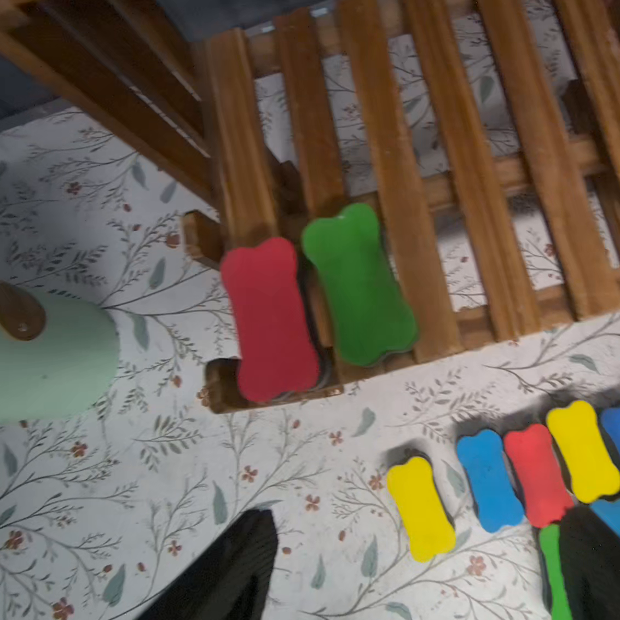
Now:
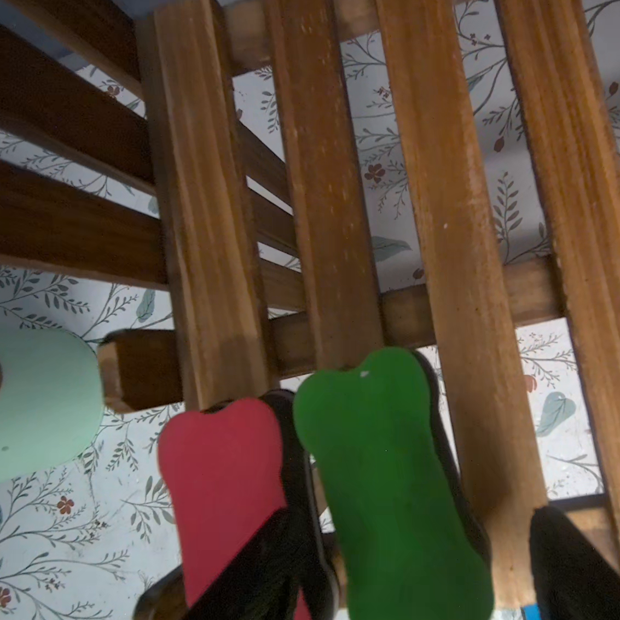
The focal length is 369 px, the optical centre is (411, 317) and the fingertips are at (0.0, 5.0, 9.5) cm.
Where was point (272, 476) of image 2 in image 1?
[291, 277]
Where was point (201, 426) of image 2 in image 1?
[248, 255]
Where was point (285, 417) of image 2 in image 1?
[297, 245]
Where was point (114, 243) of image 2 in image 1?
[178, 174]
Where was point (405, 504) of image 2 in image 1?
[366, 282]
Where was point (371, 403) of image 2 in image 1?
[346, 231]
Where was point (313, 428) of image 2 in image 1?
[313, 247]
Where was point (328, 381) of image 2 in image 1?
[321, 222]
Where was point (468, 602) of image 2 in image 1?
[402, 328]
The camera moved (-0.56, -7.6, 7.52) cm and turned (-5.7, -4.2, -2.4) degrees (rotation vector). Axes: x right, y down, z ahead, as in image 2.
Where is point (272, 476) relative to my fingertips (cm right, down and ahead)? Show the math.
In image 1: (291, 277)
Lens distortion: small
With the camera's turn undone = (291, 277) rotated by (5.7, 4.2, 2.4) degrees = (321, 236)
Parallax in y = 236 − 476 = -240 px
Pixels from centre = 236 − 317 = -81 px
Depth = (focal length × move down − pixels from centre × move ahead) / parallax = (369 × (-7.6) − (-81) × 7.52) / (-240) = (-2804.4 − (-609.12)) / (-240) = -2195.28 / (-240) = 9.1 cm
Right of the camera ≈ -3.5 cm
Down from the camera ≈ 3.7 cm
Offset = (right, down, depth) − fingertips = (-3.5, 3.7, 9.1) − (0.0, 5.0, 9.5) = (-3.5, -1.3, -0.4) cm
Between the fingers? maybe
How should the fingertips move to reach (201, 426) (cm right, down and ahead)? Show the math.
In image 1: (248, 255)
Lens distortion: small
With the camera's turn undone = (248, 255) rotated by (5.7, 4.2, 2.4) degrees = (280, 213)
Parallax in y = 213 − 426 = -213 px
Pixels from centre = 213 − 317 = -104 px
Depth = (focal length × move down − pixels from centre × move ahead) / parallax = (369 × (-7.6) − (-104) × 7.52) / (-213) = (-2804.4 − (-782.08)) / (-213) = -2022.32 / (-213) = 9.5 cm
Right of the camera ≈ -5.4 cm
Down from the camera ≈ 2.6 cm
Offset = (right, down, depth) − fingertips = (-5.4, 2.6, 9.5) − (0.0, 5.0, 9.5) = (-5.4, -2.4, 0.0) cm
Between the fingers? no
